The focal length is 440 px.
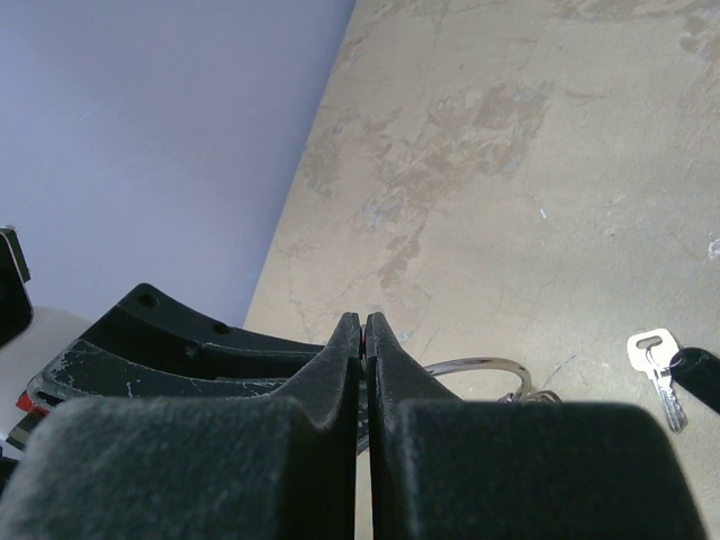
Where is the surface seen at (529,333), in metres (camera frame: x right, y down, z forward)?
(0.111, 0.040, 0.303)

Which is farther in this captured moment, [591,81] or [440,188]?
[440,188]

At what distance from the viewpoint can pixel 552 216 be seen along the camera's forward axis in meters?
0.312

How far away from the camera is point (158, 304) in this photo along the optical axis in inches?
7.21

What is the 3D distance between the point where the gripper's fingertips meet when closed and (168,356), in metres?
0.083

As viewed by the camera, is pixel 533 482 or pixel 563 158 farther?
pixel 563 158

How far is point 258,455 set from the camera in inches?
1.26

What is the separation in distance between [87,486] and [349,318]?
108 mm

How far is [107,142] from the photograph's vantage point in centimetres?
54.8

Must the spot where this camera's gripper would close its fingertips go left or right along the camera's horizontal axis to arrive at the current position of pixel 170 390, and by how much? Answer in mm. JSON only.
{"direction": "left", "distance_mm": 67}

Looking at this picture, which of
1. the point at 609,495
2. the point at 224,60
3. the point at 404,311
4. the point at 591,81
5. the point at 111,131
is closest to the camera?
the point at 609,495

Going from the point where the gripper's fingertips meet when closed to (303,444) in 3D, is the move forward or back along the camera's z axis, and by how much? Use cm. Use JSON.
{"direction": "back", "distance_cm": 11.0}

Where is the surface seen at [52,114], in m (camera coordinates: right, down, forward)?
(-0.370, -0.190, 0.512)

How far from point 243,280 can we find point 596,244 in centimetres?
52.0

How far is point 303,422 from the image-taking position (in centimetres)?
3.9

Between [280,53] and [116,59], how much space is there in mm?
221

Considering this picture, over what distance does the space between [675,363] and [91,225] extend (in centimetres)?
61.6

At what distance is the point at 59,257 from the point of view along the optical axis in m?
0.541

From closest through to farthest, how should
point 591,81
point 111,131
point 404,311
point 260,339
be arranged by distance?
point 260,339
point 591,81
point 404,311
point 111,131

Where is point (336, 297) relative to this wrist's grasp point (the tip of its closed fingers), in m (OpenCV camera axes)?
(-0.033, 0.008, 0.339)

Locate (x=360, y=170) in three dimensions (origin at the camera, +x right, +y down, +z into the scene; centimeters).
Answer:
(-0.8, -12.4, 52.1)

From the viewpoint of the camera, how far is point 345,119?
58.0 cm

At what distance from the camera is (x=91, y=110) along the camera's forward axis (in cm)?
53.2

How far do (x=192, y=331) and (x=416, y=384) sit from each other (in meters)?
0.122

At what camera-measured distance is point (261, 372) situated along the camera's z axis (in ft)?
0.569

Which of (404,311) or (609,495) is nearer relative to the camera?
(609,495)

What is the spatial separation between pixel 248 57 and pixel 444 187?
1.307ft
